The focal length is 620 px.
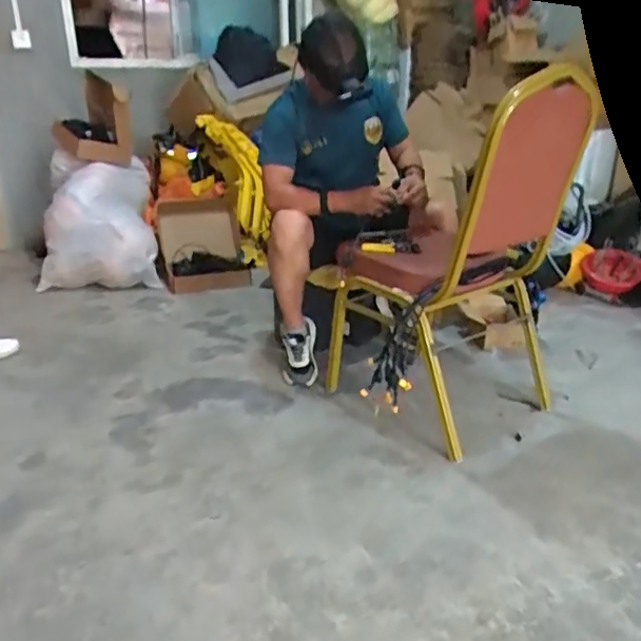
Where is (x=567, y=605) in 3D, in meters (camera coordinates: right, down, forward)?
(0.448, 0.516, 1.114)

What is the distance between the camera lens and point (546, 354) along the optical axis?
2.230 meters

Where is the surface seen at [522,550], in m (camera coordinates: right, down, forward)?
(0.410, 0.468, 1.250)

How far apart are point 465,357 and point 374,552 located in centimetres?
102.0

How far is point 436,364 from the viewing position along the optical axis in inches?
61.64

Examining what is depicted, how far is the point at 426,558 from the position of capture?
4.281ft

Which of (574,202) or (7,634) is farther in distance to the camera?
(574,202)

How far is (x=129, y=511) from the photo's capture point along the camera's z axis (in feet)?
4.608

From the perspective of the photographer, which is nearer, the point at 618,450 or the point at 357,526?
the point at 357,526

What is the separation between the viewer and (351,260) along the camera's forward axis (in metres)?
1.675

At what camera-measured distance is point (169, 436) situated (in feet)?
5.473

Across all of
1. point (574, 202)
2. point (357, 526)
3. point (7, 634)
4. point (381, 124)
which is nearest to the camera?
point (7, 634)

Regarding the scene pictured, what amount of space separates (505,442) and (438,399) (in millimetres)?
269

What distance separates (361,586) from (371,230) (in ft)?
3.455

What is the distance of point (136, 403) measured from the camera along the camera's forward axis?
1.931 m

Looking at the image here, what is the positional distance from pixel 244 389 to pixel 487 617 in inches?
41.08

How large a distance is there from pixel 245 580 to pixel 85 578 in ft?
1.088

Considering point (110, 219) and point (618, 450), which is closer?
point (618, 450)

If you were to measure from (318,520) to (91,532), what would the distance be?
497 millimetres

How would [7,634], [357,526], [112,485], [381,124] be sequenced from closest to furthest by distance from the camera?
[7,634], [357,526], [112,485], [381,124]

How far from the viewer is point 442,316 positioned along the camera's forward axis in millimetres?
2282

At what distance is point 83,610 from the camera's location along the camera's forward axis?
1.143 meters

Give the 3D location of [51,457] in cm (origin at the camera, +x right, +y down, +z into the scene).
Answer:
(-68.9, 34.9, 157.5)
